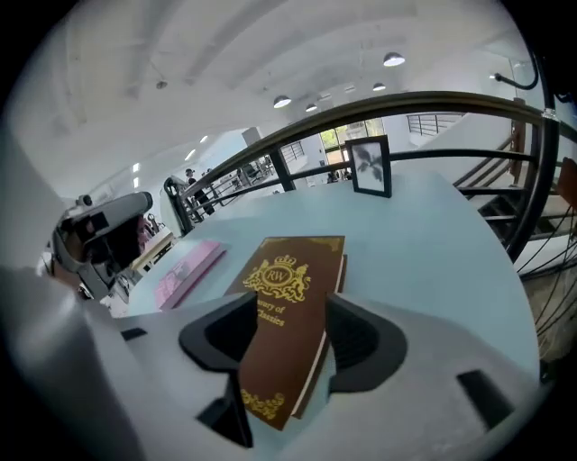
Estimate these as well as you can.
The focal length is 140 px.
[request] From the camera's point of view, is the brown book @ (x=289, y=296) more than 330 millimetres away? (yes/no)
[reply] no
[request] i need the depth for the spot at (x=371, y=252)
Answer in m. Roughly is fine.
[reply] 0.20 metres
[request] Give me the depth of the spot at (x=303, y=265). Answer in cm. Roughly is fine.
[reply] 18 centimetres
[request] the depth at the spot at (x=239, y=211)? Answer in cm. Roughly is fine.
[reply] 66 centimetres
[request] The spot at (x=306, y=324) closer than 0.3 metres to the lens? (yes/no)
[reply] yes
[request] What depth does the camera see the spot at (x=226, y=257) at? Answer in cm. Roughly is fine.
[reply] 36 centimetres
